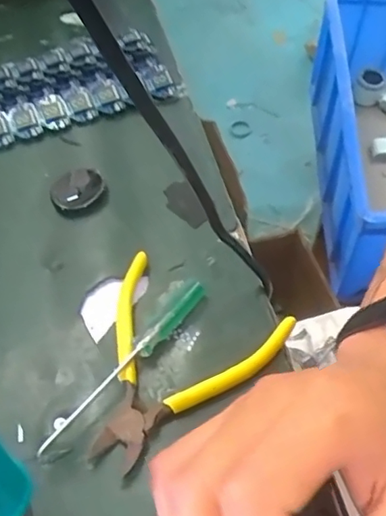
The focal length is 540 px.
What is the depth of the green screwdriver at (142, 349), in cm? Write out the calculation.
Edge pixels: (196, 281), (38, 457)
True size across the view ≈ 12.8 cm
Apparent size = √((196 − 38)² + (457 − 281)²) = 237 px
Distance = focal length × true size ÷ apparent size = 540 × 12.8 ÷ 237 = 29.2 cm
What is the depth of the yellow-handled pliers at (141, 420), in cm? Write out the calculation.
Edge pixels: (89, 462), (295, 319)
True size across the view ≈ 13.4 cm
Apparent size = √((295 − 89)² + (462 − 319)²) = 251 px
Distance = focal length × true size ÷ apparent size = 540 × 13.4 ÷ 251 = 28.8 cm
